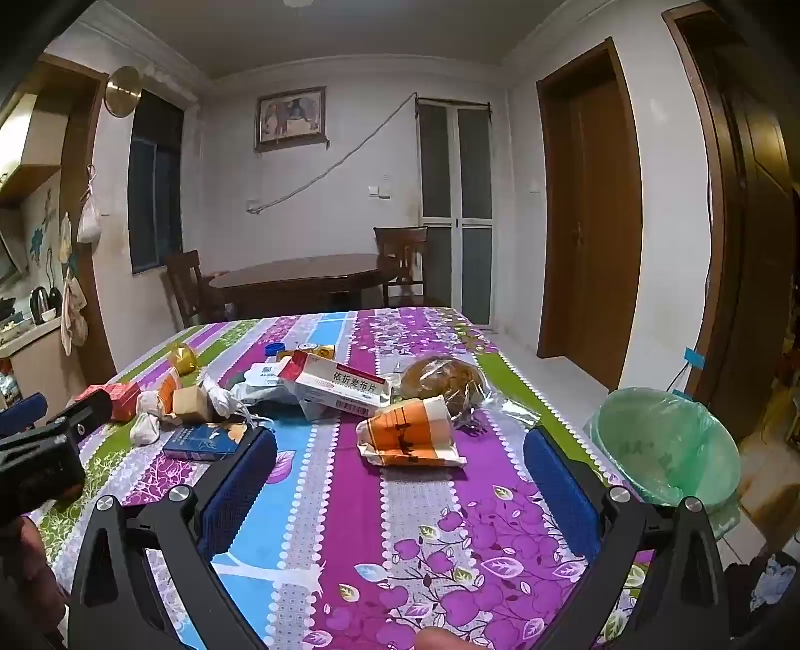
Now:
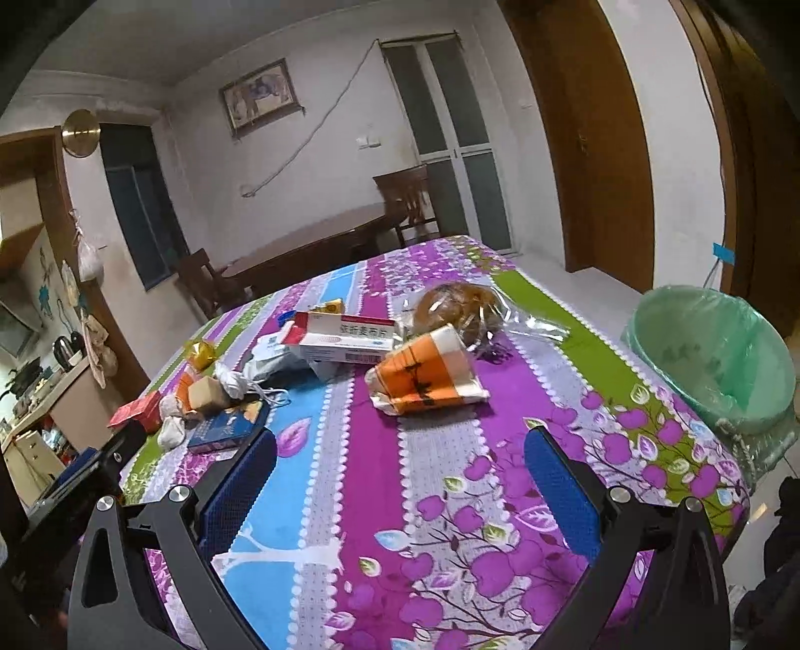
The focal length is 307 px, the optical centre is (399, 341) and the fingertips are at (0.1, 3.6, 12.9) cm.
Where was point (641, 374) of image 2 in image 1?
[598, 462]
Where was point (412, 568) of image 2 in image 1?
[389, 598]
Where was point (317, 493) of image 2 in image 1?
[299, 522]
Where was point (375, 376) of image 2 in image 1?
[366, 428]
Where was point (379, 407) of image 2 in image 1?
[366, 455]
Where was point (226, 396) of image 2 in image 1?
[212, 411]
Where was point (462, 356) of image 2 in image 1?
[446, 425]
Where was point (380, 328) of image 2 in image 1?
[371, 384]
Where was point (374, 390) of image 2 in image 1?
[362, 440]
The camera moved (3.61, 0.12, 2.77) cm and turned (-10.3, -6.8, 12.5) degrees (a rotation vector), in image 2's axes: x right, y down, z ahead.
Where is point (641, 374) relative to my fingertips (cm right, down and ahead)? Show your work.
Same point in image 1: (598, 462)
Lens distortion: large, but it has little effect on this depth
Corrected for the turn = (598, 462) rotated by (10.3, 6.8, -12.5) degrees = (661, 359)
Disparity in x = 661 - 641 = 20 px
Pixels from centre = 661 - 399 = 262 px
Depth = (focal length * move right - pixels from centre * move ahead) / disparity = (307 * 3.61 - 262 * 2.77) / 20 = (1108.27 - 725.74) / 20 = 382.53 / 20 = 19.1 cm
Right of the camera ~ 19.6 cm
Down from the camera ~ 2.8 cm
Offset = (right, down, depth) - fingertips = (19.6, 2.8, 19.1) - (0.1, 3.6, 12.9) = (19.5, -0.8, 6.2) cm
Between the fingers? no
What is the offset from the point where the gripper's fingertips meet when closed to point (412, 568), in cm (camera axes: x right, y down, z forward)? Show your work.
Same point in image 1: (389, 598)
Lens distortion: too large to triangulate
Estimated depth ~ 13.7 cm
Right of the camera ~ 0.7 cm
Down from the camera ~ 12.7 cm
Offset = (right, down, depth) - fingertips = (0.7, 12.7, 13.7) - (0.1, 3.6, 12.9) = (0.6, 9.1, 0.8) cm
Between the fingers? no
